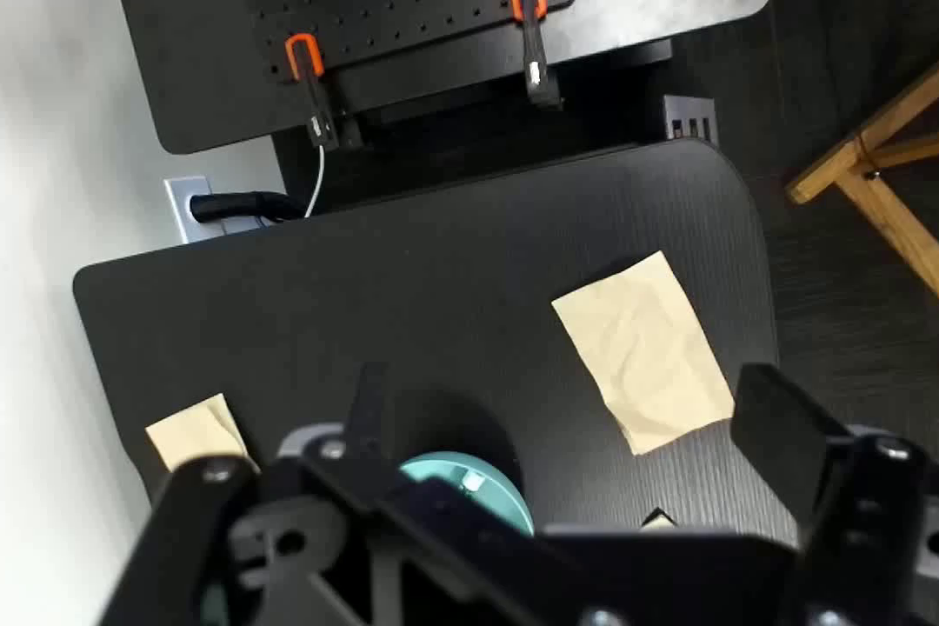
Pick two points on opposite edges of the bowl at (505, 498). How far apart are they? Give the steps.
Real size ≈ 11.9 cm
Edge pixels: (418, 455), (529, 509)
Apparent size = sqrt((529 - 418)^2 + (509 - 455)^2) = 123 px
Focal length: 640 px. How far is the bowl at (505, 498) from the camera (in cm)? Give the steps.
Distance = focal length * real size / apparent size = 640 * 11.9 / 123 = 61.9 cm
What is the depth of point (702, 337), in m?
0.587
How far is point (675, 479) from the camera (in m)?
0.618
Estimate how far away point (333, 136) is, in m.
0.646
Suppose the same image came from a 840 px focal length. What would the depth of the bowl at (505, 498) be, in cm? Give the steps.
Distance = focal length * real size / apparent size = 840 * 11.9 / 123 = 81.3 cm
